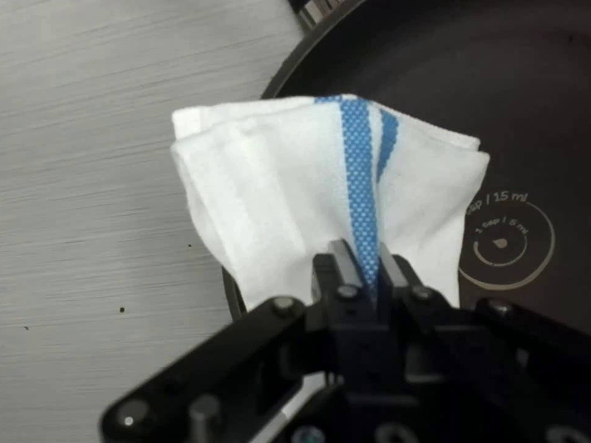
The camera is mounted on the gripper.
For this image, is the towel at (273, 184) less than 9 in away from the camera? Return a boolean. true
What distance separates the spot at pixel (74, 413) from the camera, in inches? 14.5 in
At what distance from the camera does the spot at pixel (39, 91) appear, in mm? 299 mm
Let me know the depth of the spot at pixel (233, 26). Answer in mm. 269 mm
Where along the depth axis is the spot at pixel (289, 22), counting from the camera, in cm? 26.3 cm
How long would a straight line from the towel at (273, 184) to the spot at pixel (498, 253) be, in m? 0.168 m
